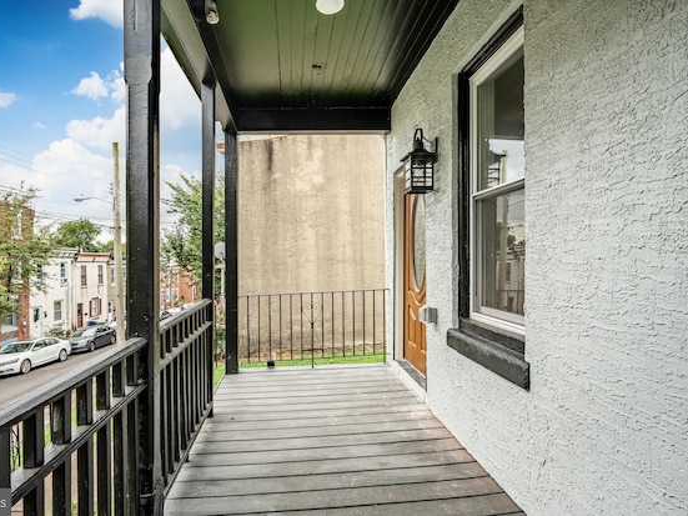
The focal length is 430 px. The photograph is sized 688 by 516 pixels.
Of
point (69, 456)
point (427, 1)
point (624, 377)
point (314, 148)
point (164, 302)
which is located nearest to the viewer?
point (69, 456)

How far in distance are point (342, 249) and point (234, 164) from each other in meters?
3.57

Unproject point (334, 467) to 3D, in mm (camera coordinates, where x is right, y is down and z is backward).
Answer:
(-56, 1128, -2302)

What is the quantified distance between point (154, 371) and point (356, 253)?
595cm

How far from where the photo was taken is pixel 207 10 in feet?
7.15

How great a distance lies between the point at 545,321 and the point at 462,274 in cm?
91

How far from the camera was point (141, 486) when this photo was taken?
5.34 ft

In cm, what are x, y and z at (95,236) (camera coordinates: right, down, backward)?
(-104, -9, -176)

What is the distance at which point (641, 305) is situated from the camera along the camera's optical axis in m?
1.26

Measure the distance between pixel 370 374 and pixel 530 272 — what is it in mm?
2554

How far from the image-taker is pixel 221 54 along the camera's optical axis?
3.11 metres

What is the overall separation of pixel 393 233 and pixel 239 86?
1.97 meters

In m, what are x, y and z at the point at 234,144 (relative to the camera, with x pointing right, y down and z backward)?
(-1.08, -1.11, -4.16)

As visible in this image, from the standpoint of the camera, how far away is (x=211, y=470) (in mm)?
2270

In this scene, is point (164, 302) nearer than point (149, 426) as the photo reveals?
No

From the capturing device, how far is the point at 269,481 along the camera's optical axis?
7.10 feet

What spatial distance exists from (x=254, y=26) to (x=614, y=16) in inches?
84.6

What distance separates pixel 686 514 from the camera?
3.71ft

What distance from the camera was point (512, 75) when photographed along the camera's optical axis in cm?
219

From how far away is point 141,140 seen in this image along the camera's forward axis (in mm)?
1566

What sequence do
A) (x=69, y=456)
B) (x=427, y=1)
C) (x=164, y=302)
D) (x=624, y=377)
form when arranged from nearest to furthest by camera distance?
(x=69, y=456)
(x=624, y=377)
(x=164, y=302)
(x=427, y=1)

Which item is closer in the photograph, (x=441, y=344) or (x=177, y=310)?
(x=177, y=310)

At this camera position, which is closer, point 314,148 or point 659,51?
point 659,51
